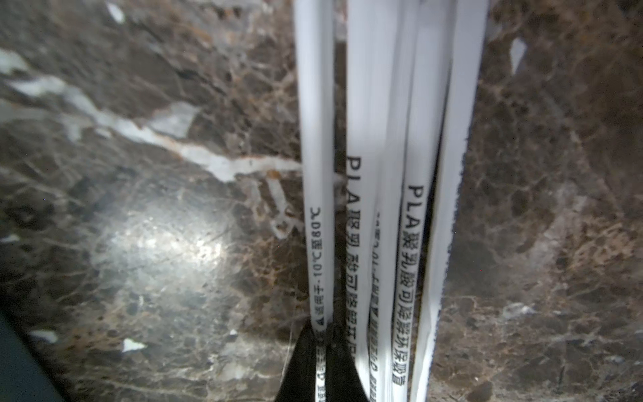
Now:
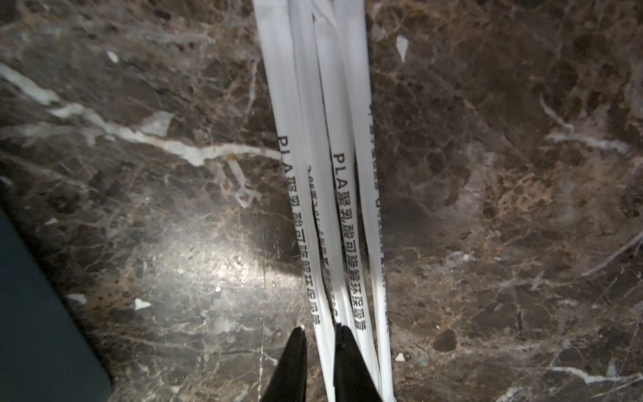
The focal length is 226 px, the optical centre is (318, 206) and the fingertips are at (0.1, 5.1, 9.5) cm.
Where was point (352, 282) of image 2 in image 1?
[399, 335]
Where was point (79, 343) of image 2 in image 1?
[46, 387]
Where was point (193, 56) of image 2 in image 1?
[237, 29]
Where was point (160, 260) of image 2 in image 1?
[162, 295]
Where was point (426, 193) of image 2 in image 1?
[500, 237]
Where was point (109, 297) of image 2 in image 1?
[89, 335]
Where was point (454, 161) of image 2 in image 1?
[541, 203]
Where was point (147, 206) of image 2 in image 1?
[150, 228]
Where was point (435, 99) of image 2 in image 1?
[538, 127]
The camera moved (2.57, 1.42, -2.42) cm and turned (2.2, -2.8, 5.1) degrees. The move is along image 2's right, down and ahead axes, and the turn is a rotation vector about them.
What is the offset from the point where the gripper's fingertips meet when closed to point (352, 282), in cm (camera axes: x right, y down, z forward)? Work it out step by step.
Same point in image 1: (399, 335)
Lens distortion: small
Corrected for the turn = (399, 335) rotated by (-2.2, 2.8, -5.1) degrees = (426, 341)
Shift in x = 426 - 352 = 74 px
Pixels from centre = 426 - 318 = 108 px
Depth = (focal length * move right - pixels from centre * move ahead) / shift = (226 * 2.57 - 108 * (-2.42)) / 74 = (580.82 - (-261.36)) / 74 = 842.18 / 74 = 11.4 cm
Right of the camera: about 1.7 cm
Down from the camera: about 3.6 cm
Offset = (right, down, depth) - fingertips = (1.7, 3.6, 11.4) - (0.1, 5.1, 9.5) = (1.6, -1.5, 1.9) cm
Between the fingers? no
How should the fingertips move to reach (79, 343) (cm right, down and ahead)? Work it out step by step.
Same point in image 1: (46, 387)
Lens distortion: small
Corrected for the turn = (46, 387) rotated by (-2.2, 2.8, -5.1) degrees = (80, 414)
Shift in y = 414 - 343 = 71 px
Pixels from centre = 414 - 206 = 208 px
Depth = (focal length * move down - pixels from centre * move ahead) / shift = (226 * 1.42 - 208 * (-2.42)) / 71 = (320.92 - (-503.36)) / 71 = 824.28 / 71 = 11.6 cm
Right of the camera: about -12.3 cm
Down from the camera: about 6.6 cm
Offset = (right, down, depth) - fingertips = (-12.3, 6.6, 11.6) - (0.1, 5.1, 9.5) = (-12.4, 1.5, 2.1) cm
Between the fingers? no
